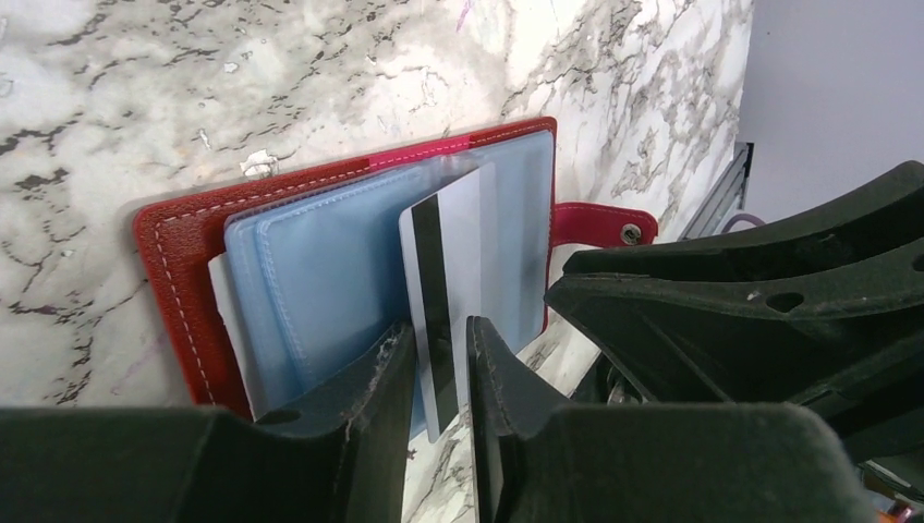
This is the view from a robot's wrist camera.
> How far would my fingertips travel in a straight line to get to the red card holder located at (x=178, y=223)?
0.080 metres
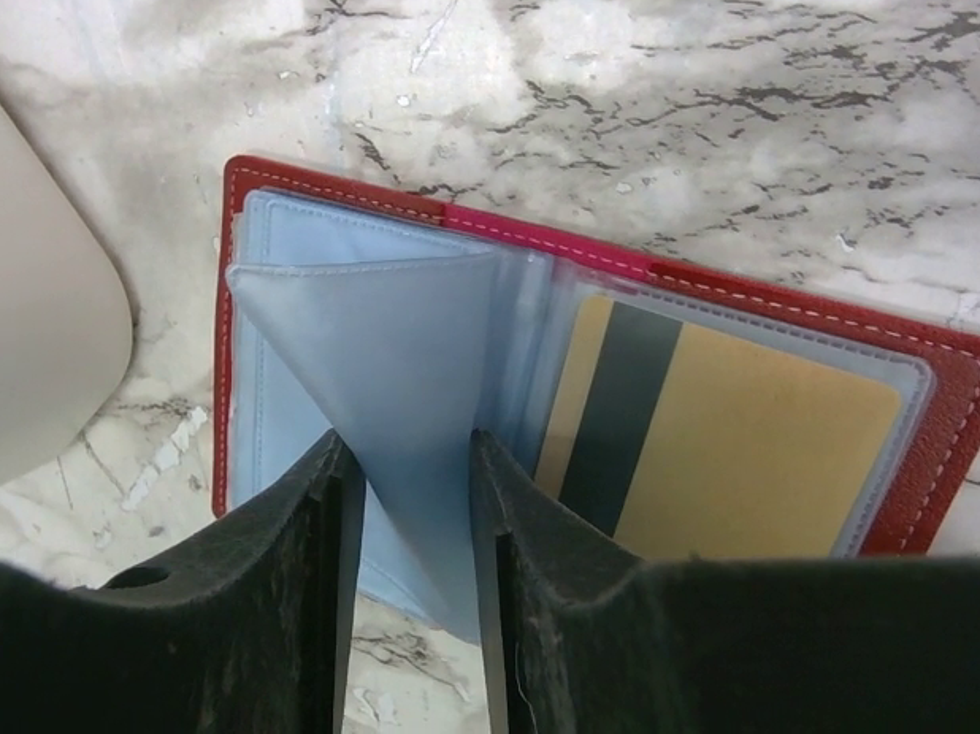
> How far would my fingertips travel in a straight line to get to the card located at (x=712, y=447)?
0.060 metres
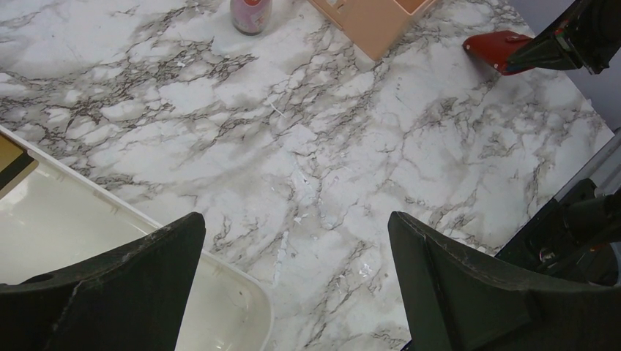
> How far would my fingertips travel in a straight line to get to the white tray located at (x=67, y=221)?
0.245 metres
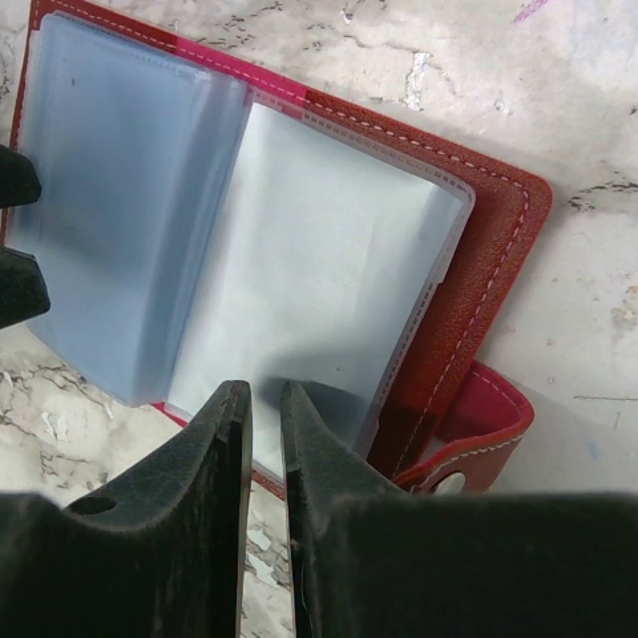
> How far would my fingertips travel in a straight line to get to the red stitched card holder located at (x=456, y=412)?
0.048 metres
